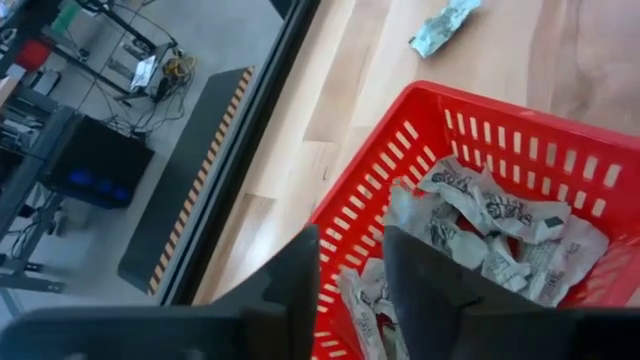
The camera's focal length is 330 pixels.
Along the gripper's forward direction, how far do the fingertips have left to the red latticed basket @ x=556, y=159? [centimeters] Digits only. 3.1
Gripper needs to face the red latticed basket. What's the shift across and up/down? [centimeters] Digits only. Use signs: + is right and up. (8.5, 2.0)
